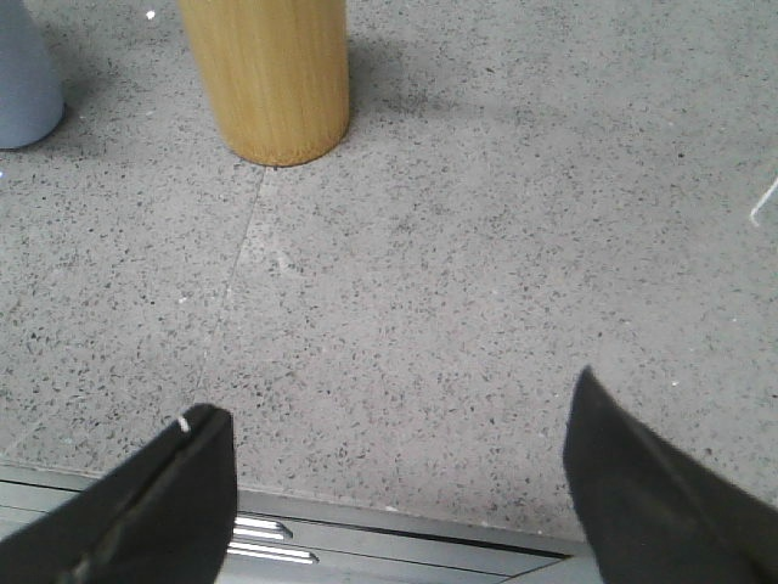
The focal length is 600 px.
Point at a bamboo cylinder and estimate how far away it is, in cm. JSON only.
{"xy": [271, 57], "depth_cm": 28.0}
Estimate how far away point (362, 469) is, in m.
0.259
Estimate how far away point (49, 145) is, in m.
0.352
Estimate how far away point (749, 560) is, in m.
0.063
